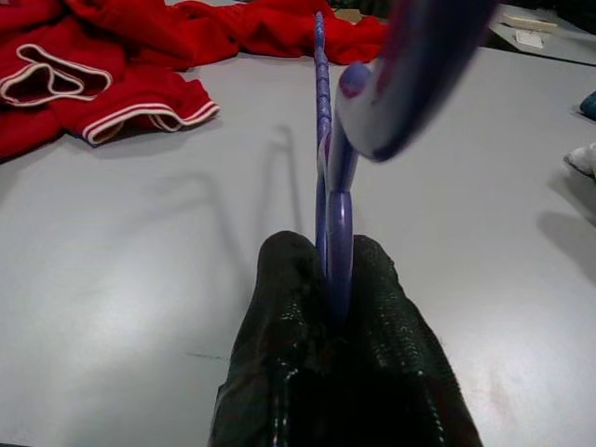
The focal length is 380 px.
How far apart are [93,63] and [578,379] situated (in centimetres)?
37.5

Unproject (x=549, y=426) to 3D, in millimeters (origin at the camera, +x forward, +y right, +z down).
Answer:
(166, 109, 88)

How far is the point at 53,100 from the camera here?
0.876 ft

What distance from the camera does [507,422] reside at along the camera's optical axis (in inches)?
6.48

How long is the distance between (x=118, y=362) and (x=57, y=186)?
12.9 cm

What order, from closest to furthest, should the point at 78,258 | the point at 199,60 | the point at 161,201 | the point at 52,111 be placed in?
the point at 78,258 < the point at 161,201 < the point at 52,111 < the point at 199,60

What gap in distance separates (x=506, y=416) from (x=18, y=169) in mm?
295

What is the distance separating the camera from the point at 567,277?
9.57 inches

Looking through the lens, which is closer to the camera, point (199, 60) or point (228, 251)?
point (228, 251)

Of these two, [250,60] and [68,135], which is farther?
[250,60]

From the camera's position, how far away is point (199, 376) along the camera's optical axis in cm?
15.7

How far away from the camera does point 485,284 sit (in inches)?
8.91

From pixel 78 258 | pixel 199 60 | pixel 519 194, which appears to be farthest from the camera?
pixel 199 60

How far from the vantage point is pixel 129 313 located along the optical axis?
0.174 m

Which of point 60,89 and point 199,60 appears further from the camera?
point 199,60

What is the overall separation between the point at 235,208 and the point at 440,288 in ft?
0.432

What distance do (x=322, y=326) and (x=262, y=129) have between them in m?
0.277

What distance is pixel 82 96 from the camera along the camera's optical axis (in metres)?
0.278

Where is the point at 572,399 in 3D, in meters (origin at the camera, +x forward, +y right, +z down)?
(0.178, 0.127, 0.082)

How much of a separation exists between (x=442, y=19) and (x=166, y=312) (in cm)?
16.8

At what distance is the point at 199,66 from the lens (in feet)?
1.339

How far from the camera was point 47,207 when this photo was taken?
21.6cm

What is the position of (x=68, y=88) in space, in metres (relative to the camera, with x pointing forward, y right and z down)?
(0.282, -0.168, -0.099)
